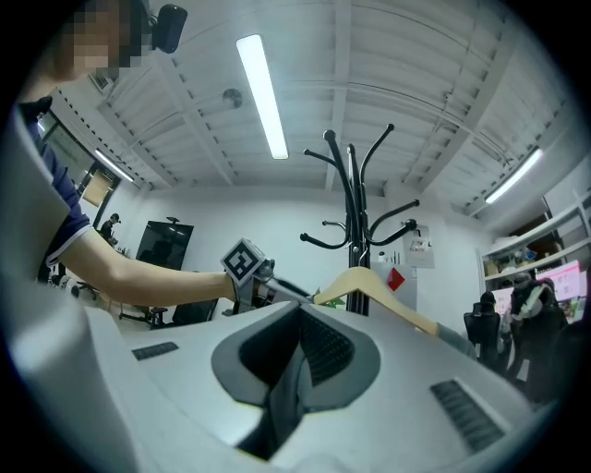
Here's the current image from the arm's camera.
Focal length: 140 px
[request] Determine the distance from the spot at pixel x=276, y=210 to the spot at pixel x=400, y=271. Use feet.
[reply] 5.6
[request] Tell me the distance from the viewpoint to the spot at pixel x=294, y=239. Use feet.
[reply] 6.0
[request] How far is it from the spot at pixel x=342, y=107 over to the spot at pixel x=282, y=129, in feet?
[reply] 1.9
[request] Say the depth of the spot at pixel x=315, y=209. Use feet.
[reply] 6.5
